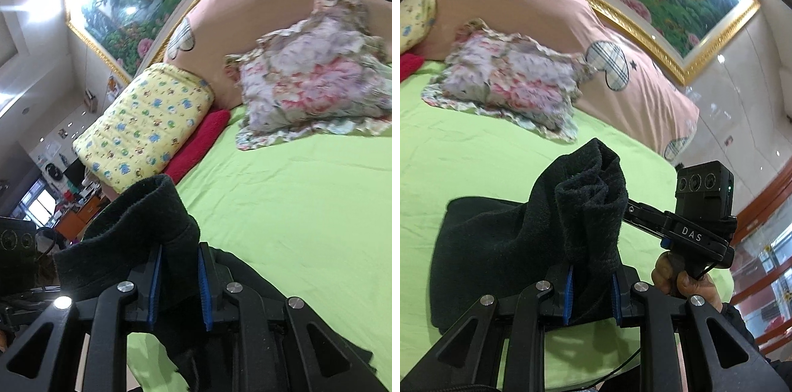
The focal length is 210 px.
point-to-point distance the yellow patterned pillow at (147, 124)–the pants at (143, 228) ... 599 mm
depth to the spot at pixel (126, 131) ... 638 mm
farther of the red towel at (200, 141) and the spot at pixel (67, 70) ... the spot at pixel (67, 70)
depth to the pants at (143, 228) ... 120 mm
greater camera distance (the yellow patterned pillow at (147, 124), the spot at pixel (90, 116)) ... the spot at pixel (90, 116)
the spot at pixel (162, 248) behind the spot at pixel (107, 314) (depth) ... 56 mm
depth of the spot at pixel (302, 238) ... 237 mm
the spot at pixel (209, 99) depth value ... 689 mm
